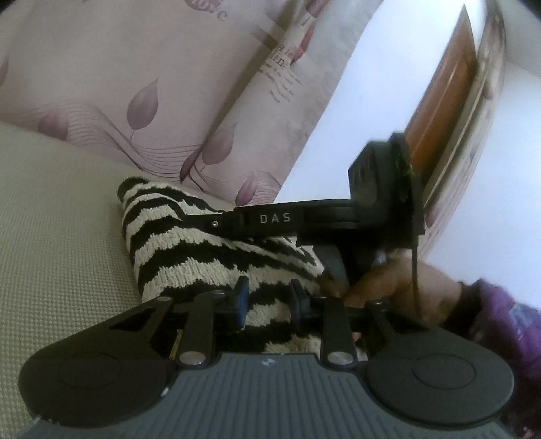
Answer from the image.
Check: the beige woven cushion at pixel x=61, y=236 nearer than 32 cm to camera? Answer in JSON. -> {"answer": true}
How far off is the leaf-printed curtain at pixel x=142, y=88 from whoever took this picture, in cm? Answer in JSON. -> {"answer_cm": 33.6}
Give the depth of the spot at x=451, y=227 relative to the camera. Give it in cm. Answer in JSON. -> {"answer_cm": 132.8}
